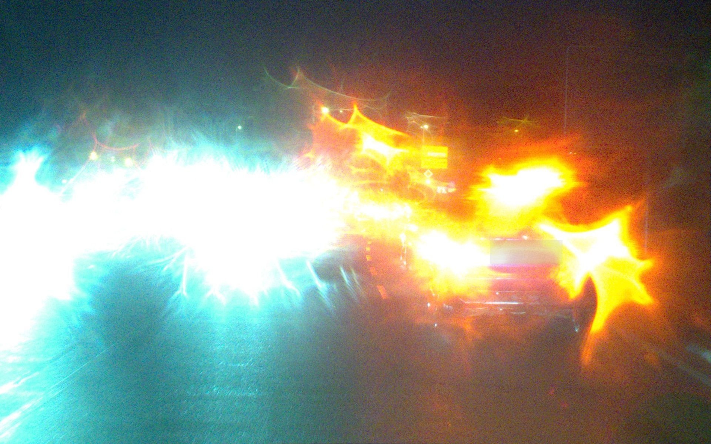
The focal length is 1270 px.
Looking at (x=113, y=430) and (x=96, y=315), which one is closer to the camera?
(x=113, y=430)

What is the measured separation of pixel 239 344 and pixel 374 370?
214 cm

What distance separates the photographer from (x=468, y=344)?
1293 cm

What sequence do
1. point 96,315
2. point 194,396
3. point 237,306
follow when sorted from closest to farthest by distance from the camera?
point 194,396
point 96,315
point 237,306

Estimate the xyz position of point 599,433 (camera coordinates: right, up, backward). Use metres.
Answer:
(1.66, -1.44, -8.53)

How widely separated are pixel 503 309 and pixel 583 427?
408 cm

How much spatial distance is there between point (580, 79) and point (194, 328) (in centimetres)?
1867

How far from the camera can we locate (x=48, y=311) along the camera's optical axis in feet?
56.2

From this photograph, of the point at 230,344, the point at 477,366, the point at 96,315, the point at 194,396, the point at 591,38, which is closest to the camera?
the point at 194,396

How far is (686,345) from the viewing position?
13463 millimetres

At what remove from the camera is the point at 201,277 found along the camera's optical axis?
2402 centimetres

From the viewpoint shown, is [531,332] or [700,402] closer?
[700,402]

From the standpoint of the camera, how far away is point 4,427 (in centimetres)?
843

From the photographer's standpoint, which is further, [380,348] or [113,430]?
[380,348]

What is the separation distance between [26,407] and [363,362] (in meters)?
3.92

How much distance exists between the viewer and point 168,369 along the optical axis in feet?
37.5

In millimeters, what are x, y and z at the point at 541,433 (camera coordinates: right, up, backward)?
(1254, -1433, -8452)

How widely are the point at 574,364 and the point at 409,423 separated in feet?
13.3

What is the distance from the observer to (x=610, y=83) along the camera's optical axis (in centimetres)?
3131

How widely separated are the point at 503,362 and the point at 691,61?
809 inches

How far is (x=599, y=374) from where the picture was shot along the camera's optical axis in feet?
37.4

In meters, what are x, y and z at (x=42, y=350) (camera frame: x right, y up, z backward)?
(-3.10, -1.32, -12.64)

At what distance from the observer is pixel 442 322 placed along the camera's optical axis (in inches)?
503
